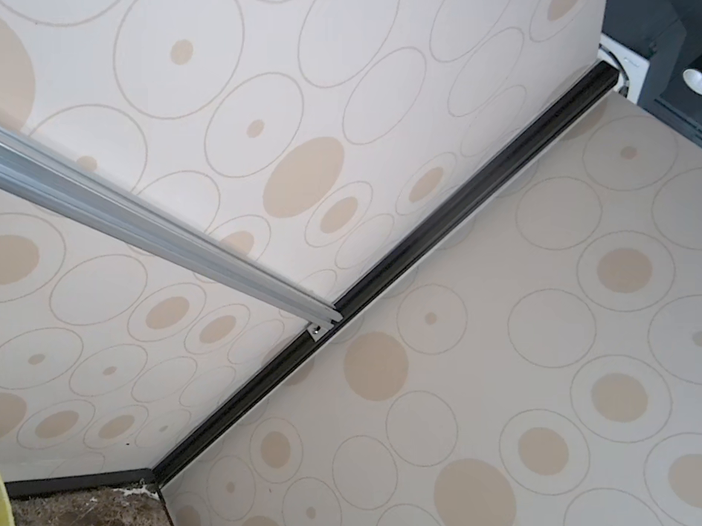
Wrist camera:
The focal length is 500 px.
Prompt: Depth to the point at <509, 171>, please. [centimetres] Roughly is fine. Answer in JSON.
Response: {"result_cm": 82}

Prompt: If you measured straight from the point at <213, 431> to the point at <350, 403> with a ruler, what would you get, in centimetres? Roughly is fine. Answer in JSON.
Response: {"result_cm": 26}

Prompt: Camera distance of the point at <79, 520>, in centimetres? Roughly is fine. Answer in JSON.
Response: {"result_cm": 63}

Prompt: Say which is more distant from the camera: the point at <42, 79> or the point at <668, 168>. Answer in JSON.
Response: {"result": "point at <668, 168>"}

